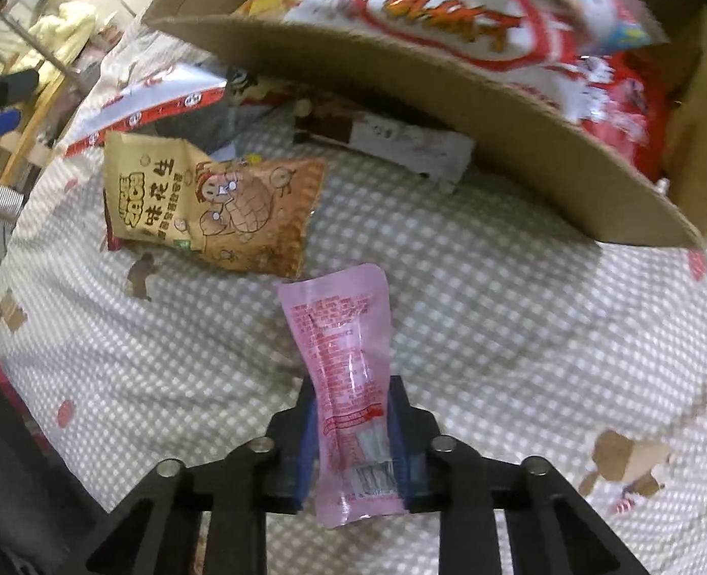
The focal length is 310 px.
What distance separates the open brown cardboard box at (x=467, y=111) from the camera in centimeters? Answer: 8.8cm.
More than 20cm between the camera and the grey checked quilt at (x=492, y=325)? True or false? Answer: False.
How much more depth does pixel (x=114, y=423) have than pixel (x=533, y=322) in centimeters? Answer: 2.4cm.
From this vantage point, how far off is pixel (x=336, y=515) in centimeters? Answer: 10.1cm.
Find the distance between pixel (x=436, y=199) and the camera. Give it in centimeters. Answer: 13.1cm.
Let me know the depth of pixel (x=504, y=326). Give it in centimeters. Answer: 11.4cm.
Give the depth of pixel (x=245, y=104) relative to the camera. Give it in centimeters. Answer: 15.2cm.
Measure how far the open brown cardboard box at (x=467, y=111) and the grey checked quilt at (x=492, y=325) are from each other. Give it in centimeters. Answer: 8.1cm.
